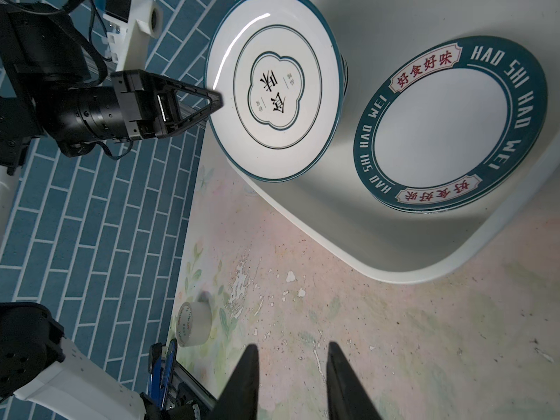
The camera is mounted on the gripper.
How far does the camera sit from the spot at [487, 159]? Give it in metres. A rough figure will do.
Measured from the camera, the spot at [487, 159] is 0.23 m away.
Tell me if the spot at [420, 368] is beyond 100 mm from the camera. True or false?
True
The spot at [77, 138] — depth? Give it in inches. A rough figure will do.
In camera coordinates, the spot at [77, 138] has a depth of 12 in.
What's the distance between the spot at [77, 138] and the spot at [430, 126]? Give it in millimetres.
The distance separating the spot at [77, 138] and the spot at [430, 126] is roughly 428 mm.
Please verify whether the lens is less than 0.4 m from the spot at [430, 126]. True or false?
True
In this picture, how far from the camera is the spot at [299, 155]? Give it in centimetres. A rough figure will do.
The spot at [299, 155] lies at roughly 27 cm from the camera.
